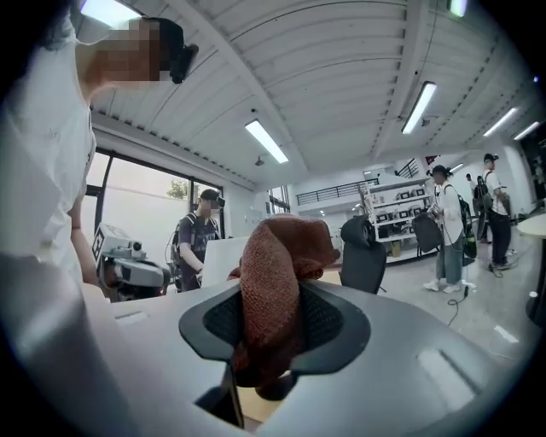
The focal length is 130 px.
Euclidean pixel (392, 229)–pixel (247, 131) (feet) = 12.2
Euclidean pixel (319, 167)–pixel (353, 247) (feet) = 10.8
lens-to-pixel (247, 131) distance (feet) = 6.6
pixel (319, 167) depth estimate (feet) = 11.4
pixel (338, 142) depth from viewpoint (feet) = 8.0
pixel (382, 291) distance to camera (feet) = 4.8
